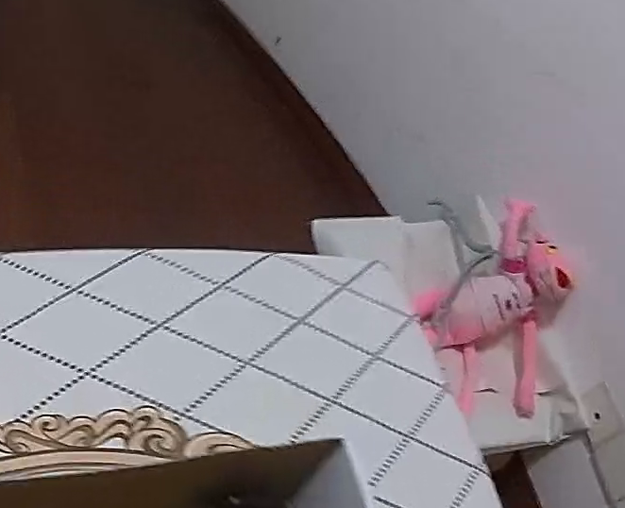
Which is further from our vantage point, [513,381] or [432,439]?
[513,381]

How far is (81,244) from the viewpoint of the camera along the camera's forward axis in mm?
980

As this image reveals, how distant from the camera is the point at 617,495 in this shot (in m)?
0.747

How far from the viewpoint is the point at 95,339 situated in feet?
1.106

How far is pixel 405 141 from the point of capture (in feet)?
3.948

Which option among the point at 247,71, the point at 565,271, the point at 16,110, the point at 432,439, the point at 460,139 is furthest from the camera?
the point at 247,71

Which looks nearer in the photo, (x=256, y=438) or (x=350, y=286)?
(x=256, y=438)

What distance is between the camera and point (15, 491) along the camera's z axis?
20.0 centimetres

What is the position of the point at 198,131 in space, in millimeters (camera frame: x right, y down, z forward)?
(-260, -302, 1375)

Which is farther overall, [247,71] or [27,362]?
[247,71]

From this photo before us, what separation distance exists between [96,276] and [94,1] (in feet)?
5.906

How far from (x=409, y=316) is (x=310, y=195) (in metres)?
0.908

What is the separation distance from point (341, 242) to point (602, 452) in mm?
523

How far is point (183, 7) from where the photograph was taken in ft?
6.528

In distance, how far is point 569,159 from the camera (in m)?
0.857

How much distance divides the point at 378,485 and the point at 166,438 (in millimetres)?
139

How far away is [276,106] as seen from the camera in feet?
5.323

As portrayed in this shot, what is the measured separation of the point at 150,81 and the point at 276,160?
16.24 inches

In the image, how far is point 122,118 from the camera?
130.8 cm

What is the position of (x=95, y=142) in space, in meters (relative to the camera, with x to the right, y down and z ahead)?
(-0.457, -0.262, 1.205)

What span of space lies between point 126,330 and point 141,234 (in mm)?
734

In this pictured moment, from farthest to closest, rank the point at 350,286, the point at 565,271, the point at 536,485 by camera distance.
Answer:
the point at 536,485
the point at 565,271
the point at 350,286

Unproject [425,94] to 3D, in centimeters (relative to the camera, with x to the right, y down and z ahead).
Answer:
(23.9, -32.6, 113.8)
